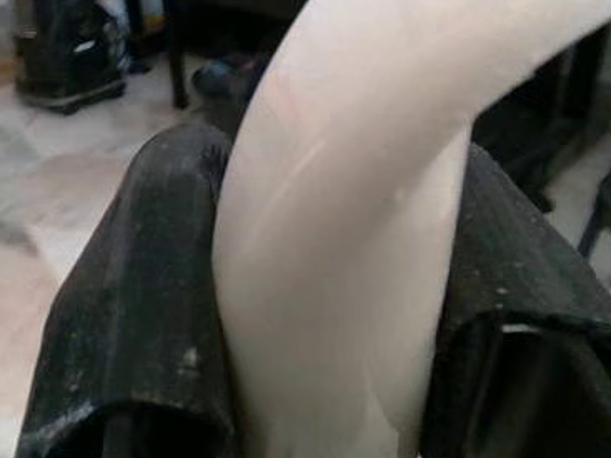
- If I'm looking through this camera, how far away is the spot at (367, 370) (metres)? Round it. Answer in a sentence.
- In camera coordinates, the spot at (367, 370) has a depth of 0.06 m.
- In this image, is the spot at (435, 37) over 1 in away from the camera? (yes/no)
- Yes
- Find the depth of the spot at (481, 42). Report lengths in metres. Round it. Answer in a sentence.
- The depth of the spot at (481, 42) is 0.07 m.
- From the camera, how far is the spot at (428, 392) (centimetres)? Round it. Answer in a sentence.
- Along the camera's viewing axis, the spot at (428, 392) is 7 cm out.
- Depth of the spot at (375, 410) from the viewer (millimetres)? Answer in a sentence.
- Looking through the camera, the spot at (375, 410) is about 67 mm away.
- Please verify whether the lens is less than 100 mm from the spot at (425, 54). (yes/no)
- Yes
